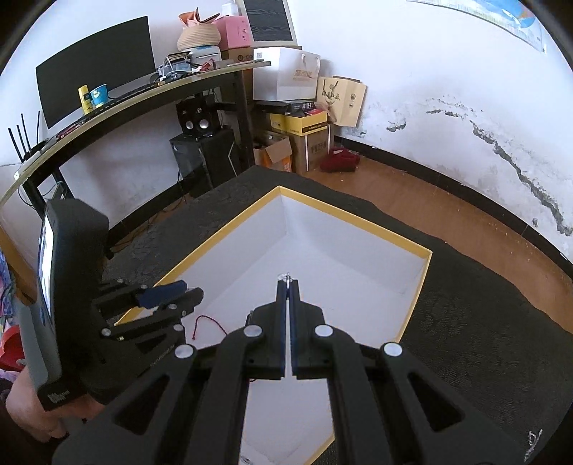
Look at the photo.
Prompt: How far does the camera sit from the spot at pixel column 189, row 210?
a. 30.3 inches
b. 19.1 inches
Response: b

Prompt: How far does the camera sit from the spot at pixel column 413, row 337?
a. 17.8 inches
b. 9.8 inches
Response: b

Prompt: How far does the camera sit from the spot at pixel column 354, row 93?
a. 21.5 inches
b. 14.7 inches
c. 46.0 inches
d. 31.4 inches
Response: c

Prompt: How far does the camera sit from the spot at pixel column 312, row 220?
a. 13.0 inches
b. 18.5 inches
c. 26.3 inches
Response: a

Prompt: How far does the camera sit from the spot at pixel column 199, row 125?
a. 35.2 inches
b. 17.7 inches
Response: a

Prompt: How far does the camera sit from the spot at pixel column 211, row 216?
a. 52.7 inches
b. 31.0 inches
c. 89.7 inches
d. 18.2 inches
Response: d

